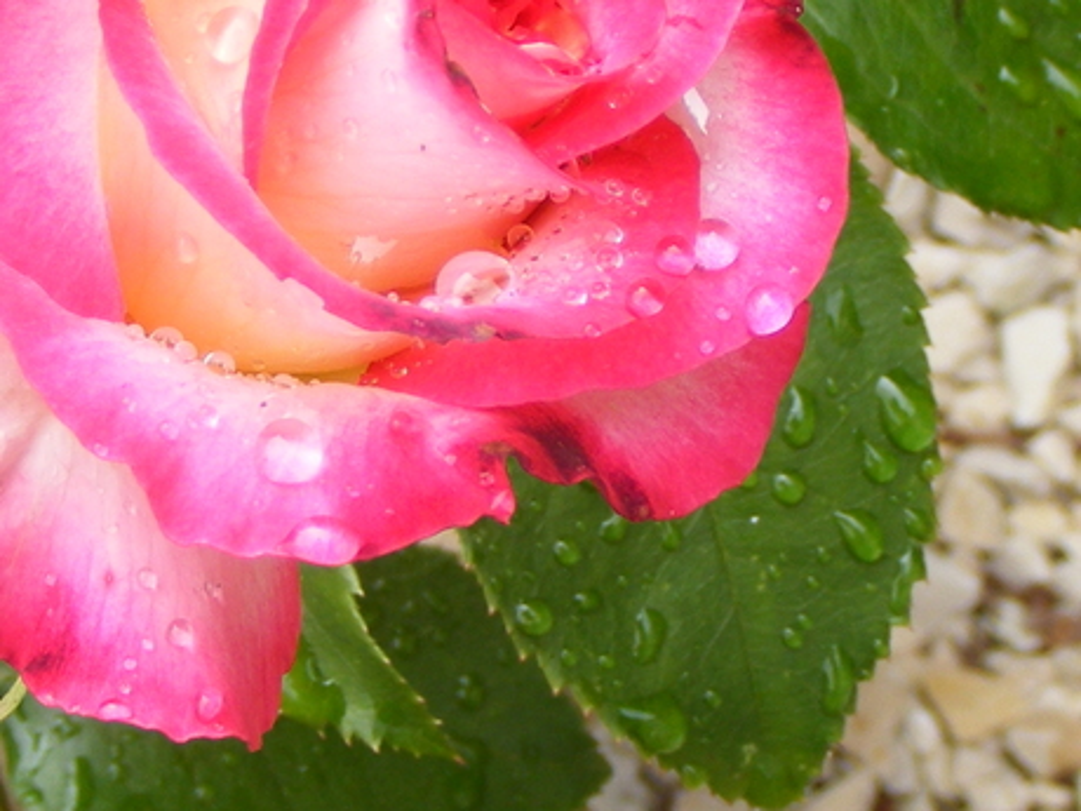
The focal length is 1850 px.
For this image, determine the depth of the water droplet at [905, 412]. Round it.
Somewhere near 19 centimeters.

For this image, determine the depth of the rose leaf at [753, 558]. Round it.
Somewhere near 19 centimeters.

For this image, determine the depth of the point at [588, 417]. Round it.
Somewhere near 14 centimeters.

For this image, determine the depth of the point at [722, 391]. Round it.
Somewhere near 14 centimeters.

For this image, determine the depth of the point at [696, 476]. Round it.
Somewhere near 14 centimeters.

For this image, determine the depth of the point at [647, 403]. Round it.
Somewhere near 14 centimeters.

